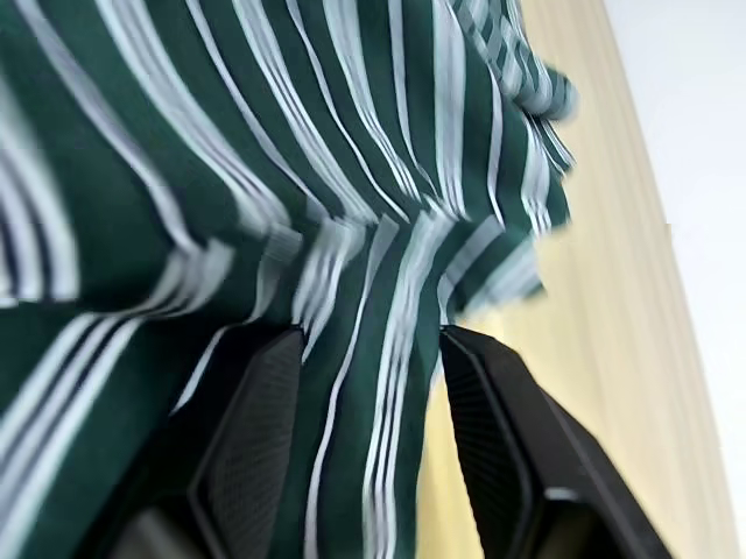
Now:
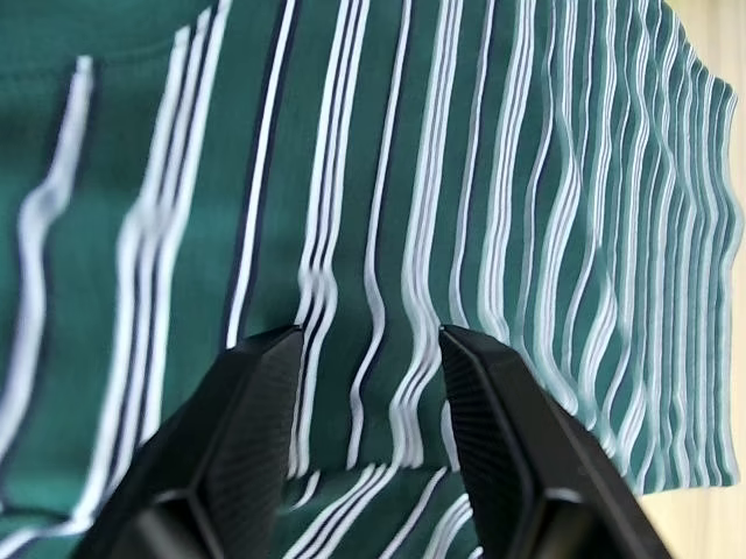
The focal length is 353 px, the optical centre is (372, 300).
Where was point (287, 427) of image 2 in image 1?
on the gripper
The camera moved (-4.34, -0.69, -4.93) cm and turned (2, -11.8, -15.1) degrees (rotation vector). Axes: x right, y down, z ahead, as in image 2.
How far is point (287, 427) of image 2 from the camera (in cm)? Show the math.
Same point in image 1: it moves with the camera, so can't triangulate
Depth ≈ 8.5 cm
